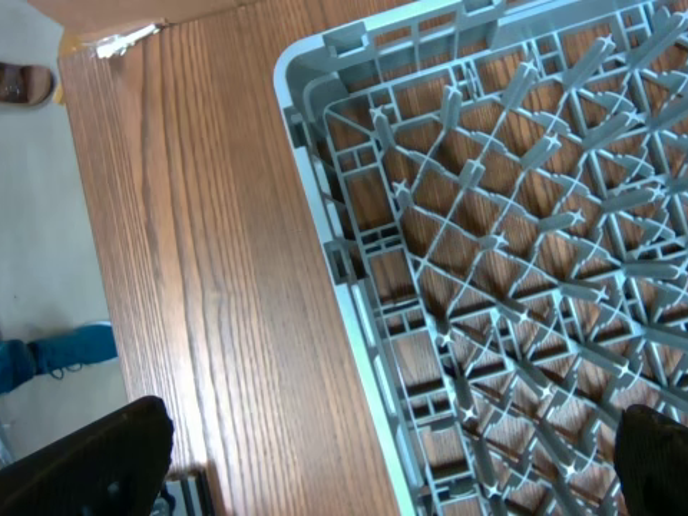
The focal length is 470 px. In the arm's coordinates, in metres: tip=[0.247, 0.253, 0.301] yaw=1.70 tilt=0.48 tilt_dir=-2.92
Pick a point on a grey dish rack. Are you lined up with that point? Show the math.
Grey dish rack: at (574, 164)
Going straight down, the gripper lands at: (410, 309)
Gap right in the image ≈ 0.134 m
Gap up in the image ≈ 0.121 m
Image right, in the arm's axes = (cos(yaw), sin(yaw)) = (cos(1.70), sin(1.70)) = (-0.129, 0.992)
Image up, in the arm's axes = (-sin(yaw), cos(yaw)) = (-0.992, -0.129)
Move = gap right × image right + gap up × image up = 0.134 × (-0.129, 0.992) + 0.121 × (-0.992, -0.129) = (-0.137, 0.117) m
New position = tip + move = (0.247, 0.253) + (-0.137, 0.117) = (0.110, 0.370) m
Length of the move = √((-0.137)² + 0.117²) = 0.180 m
Lined up (within 0.02 m)? 0.180 ≥ 0.02, so no
